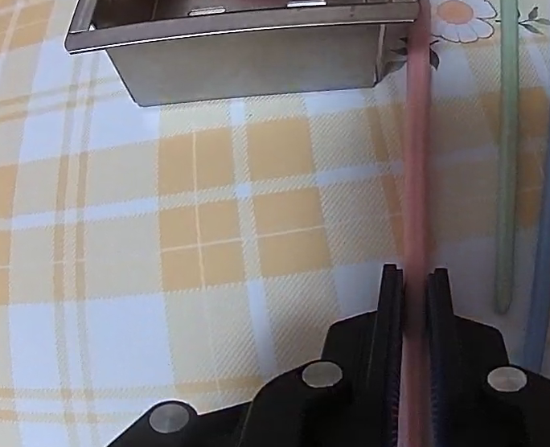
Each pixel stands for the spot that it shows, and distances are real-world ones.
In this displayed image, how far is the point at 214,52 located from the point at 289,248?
0.190 ft

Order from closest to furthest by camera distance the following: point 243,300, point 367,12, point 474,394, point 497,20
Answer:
point 474,394 → point 367,12 → point 243,300 → point 497,20

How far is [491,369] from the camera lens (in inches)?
3.04

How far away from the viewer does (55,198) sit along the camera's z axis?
0.502ft

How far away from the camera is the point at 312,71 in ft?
0.465

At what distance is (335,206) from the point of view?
0.140 meters

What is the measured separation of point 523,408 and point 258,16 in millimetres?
104

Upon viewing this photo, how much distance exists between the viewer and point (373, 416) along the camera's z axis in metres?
0.072

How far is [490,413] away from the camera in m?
0.068

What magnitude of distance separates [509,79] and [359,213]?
0.070m

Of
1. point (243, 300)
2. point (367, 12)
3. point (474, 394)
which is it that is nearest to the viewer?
point (474, 394)

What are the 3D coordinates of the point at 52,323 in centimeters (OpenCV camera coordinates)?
(-7.0, 3.2, 13.9)

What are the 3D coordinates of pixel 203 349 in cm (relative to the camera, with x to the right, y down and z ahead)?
(-2.1, 3.4, 13.2)

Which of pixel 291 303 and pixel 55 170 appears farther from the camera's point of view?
pixel 55 170

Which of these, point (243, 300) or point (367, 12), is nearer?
point (367, 12)

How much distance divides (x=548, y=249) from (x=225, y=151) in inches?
3.95

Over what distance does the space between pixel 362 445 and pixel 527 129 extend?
11.8 cm

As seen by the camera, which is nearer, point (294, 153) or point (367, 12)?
point (367, 12)

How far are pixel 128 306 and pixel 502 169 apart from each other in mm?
118

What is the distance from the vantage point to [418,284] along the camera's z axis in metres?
0.128

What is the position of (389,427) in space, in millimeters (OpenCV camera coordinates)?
(16, 31, 70)

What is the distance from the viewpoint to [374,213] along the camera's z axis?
138mm

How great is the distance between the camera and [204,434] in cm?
7.4
